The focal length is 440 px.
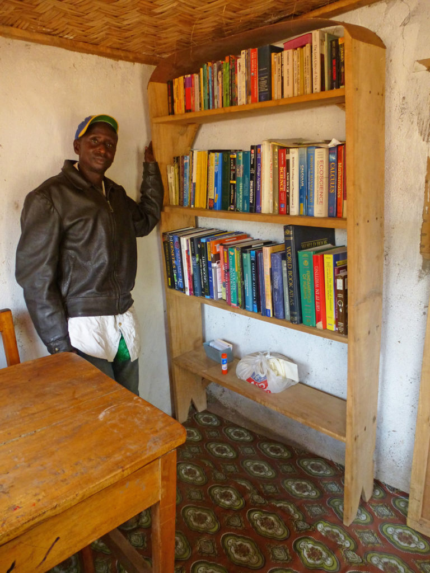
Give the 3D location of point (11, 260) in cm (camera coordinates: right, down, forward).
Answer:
(-94, -12, 202)

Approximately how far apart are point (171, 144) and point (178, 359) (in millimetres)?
1212

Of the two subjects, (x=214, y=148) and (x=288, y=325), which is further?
(x=214, y=148)

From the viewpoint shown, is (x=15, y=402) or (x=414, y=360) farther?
(x=414, y=360)

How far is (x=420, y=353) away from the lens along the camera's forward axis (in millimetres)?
1830

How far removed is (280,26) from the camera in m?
1.74

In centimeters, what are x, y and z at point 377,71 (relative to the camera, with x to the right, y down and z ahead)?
(59, -78, 159)

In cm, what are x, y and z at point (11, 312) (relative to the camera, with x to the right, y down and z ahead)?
(-87, 11, 188)

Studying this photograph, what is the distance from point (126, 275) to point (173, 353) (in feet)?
2.36

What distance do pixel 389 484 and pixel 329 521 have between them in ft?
1.27

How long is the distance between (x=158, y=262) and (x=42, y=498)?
5.97 ft

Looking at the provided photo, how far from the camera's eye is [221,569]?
1663 mm

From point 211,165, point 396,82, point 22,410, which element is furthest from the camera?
point 211,165

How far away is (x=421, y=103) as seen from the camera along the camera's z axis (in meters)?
1.62

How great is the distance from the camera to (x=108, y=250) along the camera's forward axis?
76.2 inches

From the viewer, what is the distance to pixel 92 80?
218cm

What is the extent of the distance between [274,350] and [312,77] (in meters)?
1.37

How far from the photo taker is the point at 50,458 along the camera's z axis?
3.38ft

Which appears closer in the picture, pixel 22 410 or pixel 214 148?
pixel 22 410

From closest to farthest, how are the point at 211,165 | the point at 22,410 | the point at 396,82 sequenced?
1. the point at 22,410
2. the point at 396,82
3. the point at 211,165

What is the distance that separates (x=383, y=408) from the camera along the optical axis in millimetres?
1999

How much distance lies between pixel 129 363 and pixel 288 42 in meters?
1.55

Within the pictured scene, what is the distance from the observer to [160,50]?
2.21m
